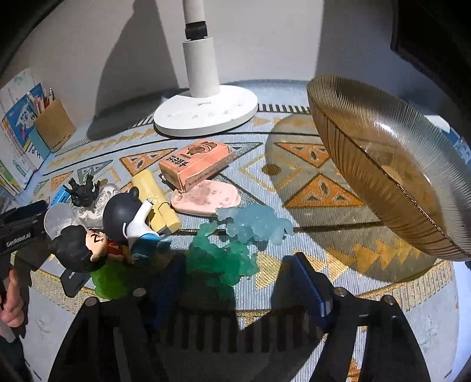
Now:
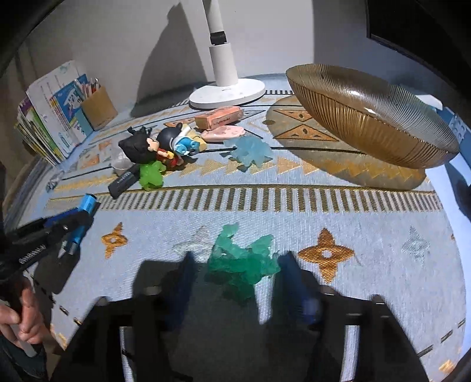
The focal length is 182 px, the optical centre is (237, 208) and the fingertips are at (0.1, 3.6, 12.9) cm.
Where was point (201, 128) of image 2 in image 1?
[170, 183]
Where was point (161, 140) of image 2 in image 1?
[110, 223]
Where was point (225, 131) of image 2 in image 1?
[209, 197]
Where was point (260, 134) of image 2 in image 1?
[262, 196]
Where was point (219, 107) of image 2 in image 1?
[195, 138]
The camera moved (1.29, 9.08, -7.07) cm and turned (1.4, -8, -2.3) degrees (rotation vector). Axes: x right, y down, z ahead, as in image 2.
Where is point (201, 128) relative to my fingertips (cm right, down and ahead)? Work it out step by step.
In image 1: (170, 183)
Lens distortion: too large to triangulate
Depth by eye ≈ 23.4 cm
Right of the camera ≈ -5.0 cm
Down from the camera ≈ -11.2 cm
Offset = (right, down, depth) - fingertips = (-5.0, -11.2, 23.4) - (0.1, 3.6, 12.9) = (-5.1, -14.8, 10.5) cm
Is that point where the fingertips would close? no
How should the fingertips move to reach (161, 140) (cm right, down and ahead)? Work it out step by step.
In image 1: (110, 223)
Lens distortion: too large to triangulate
Depth by eye ≈ 19.1 cm
Right of the camera ≈ -9.0 cm
Down from the camera ≈ -8.0 cm
Offset = (right, down, depth) - fingertips = (-9.0, -8.0, 19.1) - (0.1, 3.6, 12.9) = (-9.1, -11.6, 6.2) cm
Is that point where the fingertips would close? no
